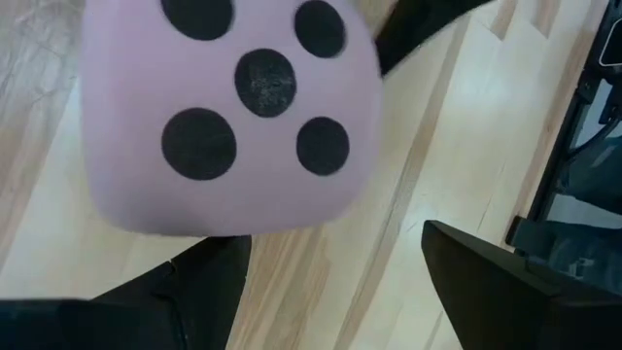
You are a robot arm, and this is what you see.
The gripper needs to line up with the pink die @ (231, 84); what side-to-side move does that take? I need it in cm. 3.1 centimetres left.
